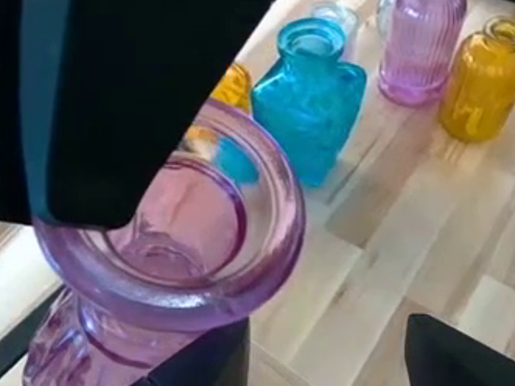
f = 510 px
Prompt: I need the flared lip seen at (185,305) at the tall pink ribbed vase seen at (431,3). Do I move it left or right in the picture?
a) left b) right
Response: b

Prompt: Seen in the photo, is the flared lip positioned left or right of the amber-yellow vase seen at (493,59)?
a) left b) right
Response: a

Prompt: When the amber-yellow vase seen at (493,59) is the comparison point, does the flared lip sit closer to the camera or farther from it?
a) closer b) farther
Response: a

Prompt: The tall pink ribbed vase seen at (431,3) is fixed in place. Closer to the camera or farther from it: which way does the flared lip have to go to reach it?
a) closer b) farther
Response: b

Prompt: Down or up: in the picture, where is the flared lip compared with the amber-yellow vase seen at (493,59)?
a) up b) down
Response: b

